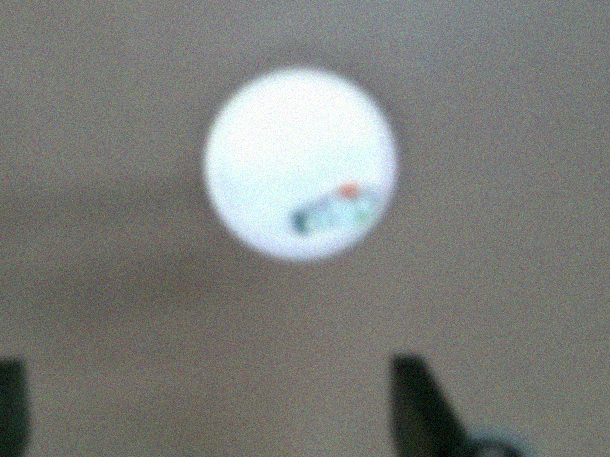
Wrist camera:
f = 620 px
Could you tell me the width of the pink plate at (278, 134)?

I'd estimate 18.6 cm.

